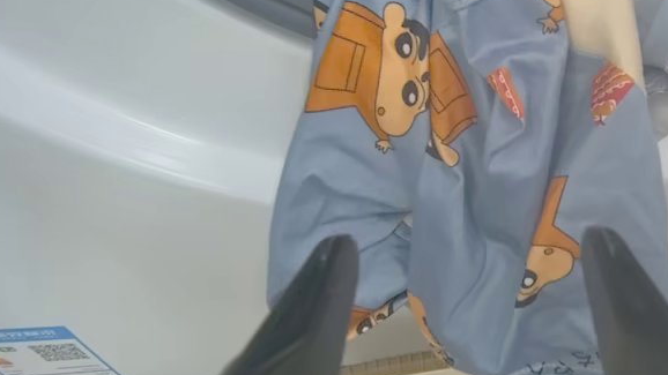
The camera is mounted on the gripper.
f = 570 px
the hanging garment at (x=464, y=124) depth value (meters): 0.201
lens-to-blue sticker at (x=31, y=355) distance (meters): 0.369
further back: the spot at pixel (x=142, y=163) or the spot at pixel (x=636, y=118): spot at pixel (x=142, y=163)
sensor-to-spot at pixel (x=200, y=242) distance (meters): 0.291
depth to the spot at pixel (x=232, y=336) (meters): 0.368
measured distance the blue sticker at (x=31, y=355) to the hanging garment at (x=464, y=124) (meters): 0.291
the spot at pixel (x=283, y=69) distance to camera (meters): 0.232
